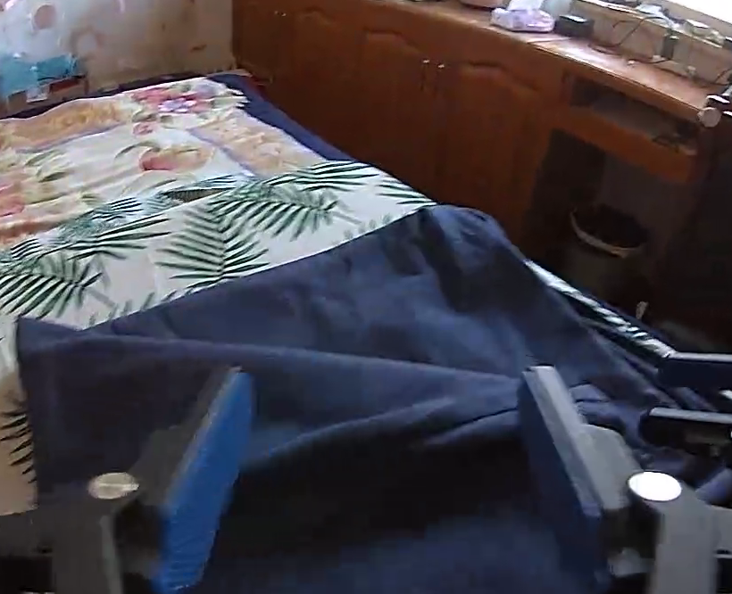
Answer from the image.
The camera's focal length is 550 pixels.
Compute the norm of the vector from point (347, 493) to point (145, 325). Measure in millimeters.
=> About 172 mm, straight-line.
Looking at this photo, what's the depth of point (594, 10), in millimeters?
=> Somewhere near 1374 mm.
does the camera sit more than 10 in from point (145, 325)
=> yes
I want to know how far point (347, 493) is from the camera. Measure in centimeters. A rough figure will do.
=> That's 22 cm.
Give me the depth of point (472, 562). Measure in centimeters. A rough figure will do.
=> I'd estimate 21 cm.
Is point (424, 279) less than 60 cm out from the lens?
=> yes
